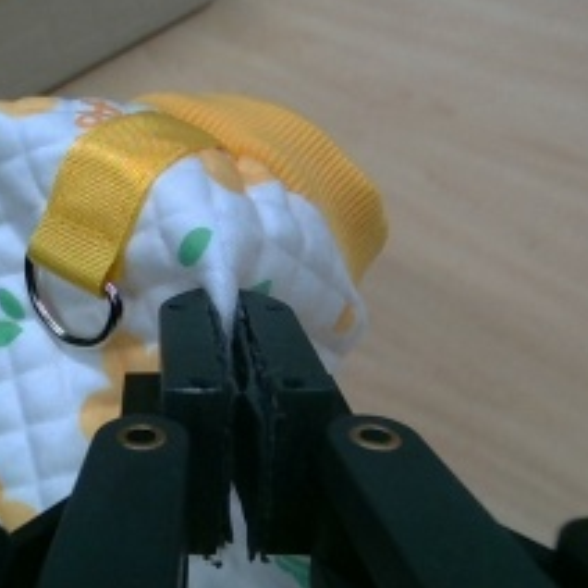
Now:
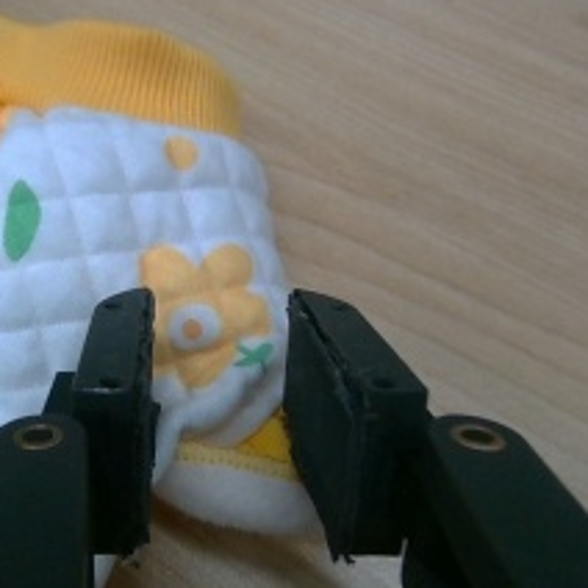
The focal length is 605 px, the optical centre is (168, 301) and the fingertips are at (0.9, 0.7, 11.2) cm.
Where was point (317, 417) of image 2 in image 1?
[489, 573]
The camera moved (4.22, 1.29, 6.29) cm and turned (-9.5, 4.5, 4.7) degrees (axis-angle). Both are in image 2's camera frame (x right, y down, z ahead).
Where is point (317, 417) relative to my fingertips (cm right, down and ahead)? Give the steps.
In image 1: (489, 573)
Lens distortion: small
With the camera's turn undone = (489, 573) rotated by (9.5, -4.5, -4.7) degrees = (431, 430)
Parallax in x = 431 - 317 = 114 px
Pixels from centre = 431 - 168 = 263 px
Depth = (focal length * move right - pixels from centre * move ahead) / parallax = (605 * 4.22 - 263 * 6.29) / 114 = (2553.1 - 1654.27) / 114 = 898.83 / 114 = 7.9 cm
Right of the camera = (x - centre x) * depth / focal length = (317 - 168) * 7.9 / 605 = 1.9 cm
Down from the camera = (y - centre y) * depth / focal length = (417 - 301) * 7.9 / 605 = 1.5 cm
From the fingertips = (right, down, depth) - fingertips = (1.9, 1.5, 7.9) - (0.9, 0.7, 11.2) = (1.0, 0.8, -3.3) cm
If I closed now, would that point be between the fingertips? maybe
